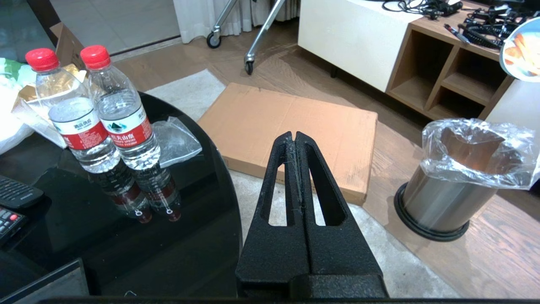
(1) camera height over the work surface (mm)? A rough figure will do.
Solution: 360 millimeters
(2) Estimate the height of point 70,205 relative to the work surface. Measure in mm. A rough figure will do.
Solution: 0 millimeters
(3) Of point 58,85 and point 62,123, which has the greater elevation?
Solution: Point 58,85
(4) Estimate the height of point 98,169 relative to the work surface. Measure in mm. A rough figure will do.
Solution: 18 millimeters
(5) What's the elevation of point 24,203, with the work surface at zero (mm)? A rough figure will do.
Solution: 17 millimeters
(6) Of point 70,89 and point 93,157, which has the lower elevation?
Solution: Point 93,157
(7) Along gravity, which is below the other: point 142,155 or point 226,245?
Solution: Point 226,245
